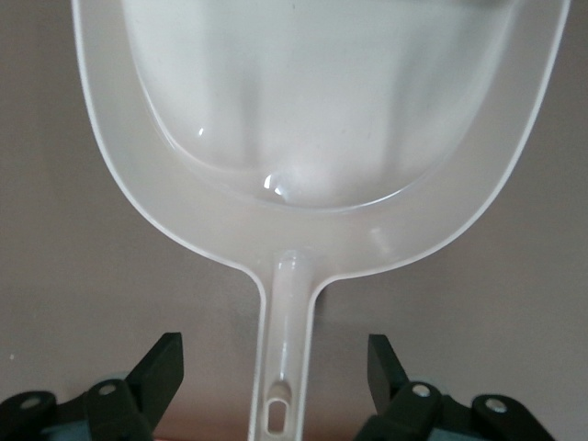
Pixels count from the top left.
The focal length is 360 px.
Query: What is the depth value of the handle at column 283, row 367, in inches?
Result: About 8.1 inches.
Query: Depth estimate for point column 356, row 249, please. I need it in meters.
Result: About 0.202 meters.
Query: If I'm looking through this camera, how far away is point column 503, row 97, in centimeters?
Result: About 19.6 centimeters.
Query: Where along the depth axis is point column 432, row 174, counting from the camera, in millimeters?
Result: About 220 millimeters.
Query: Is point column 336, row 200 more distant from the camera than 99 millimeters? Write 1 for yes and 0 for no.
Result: 1
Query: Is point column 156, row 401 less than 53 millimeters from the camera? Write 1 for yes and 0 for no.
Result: 0
